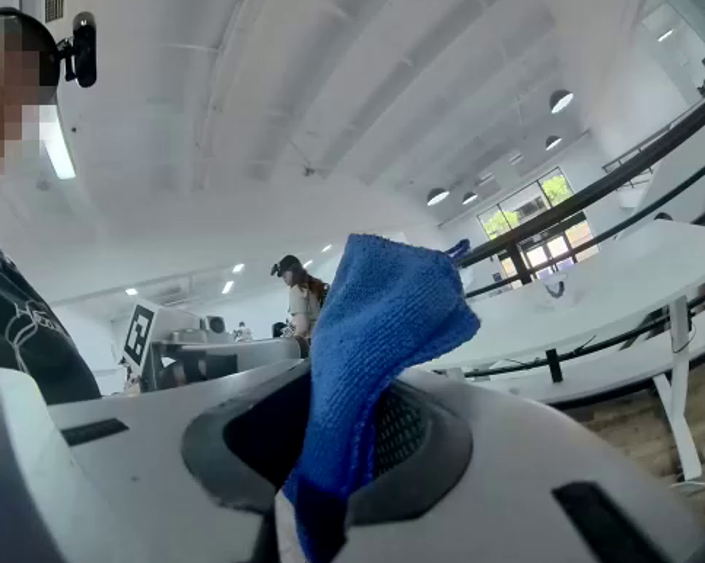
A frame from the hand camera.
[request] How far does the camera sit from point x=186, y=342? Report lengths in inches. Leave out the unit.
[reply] 6.8
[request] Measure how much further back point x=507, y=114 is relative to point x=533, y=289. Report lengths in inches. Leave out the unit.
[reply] 119.1
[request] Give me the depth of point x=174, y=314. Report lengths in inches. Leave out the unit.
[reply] 7.0
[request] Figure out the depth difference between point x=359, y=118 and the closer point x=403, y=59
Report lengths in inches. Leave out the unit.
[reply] 39.3
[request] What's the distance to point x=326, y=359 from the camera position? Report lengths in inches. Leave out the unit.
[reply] 3.5
